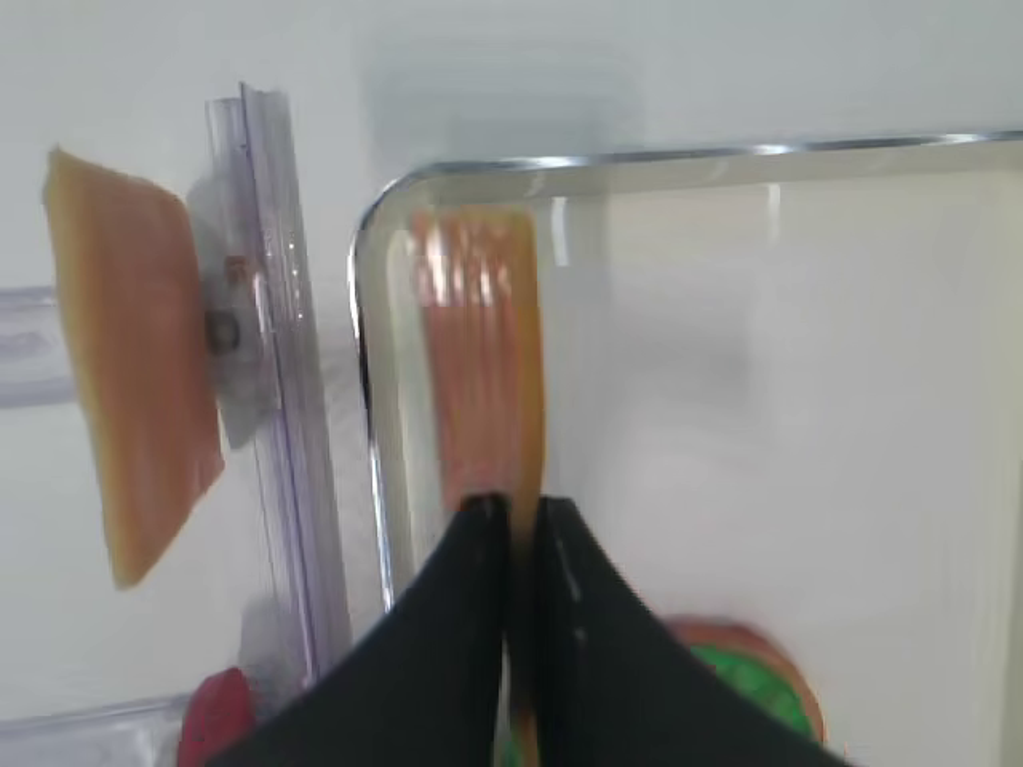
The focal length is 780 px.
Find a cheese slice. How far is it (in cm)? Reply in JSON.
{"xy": [130, 294], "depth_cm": 15.8}
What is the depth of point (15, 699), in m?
0.246
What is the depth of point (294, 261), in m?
0.236
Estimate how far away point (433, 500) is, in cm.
25.5
